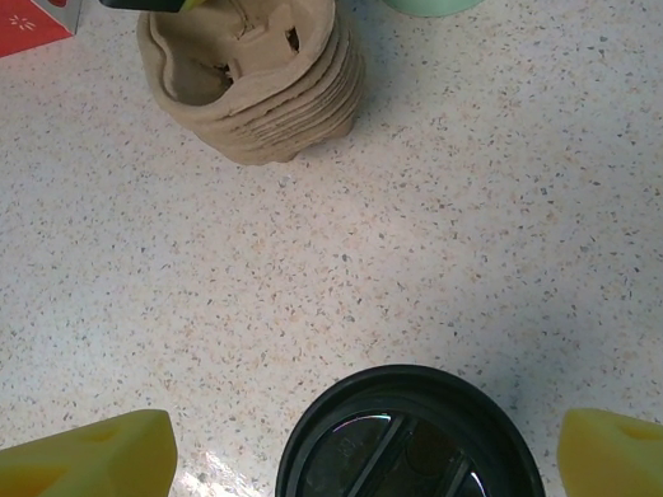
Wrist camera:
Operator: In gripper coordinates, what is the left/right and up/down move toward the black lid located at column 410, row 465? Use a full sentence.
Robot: Aligning the claw with the black lid located at column 410, row 465 in the gripper's frame takes 1.4 centimetres right and 5.5 centimetres down.
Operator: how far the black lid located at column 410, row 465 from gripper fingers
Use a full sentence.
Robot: The separation between the fingertips and the black lid located at column 410, row 465 measures 6.9 centimetres.
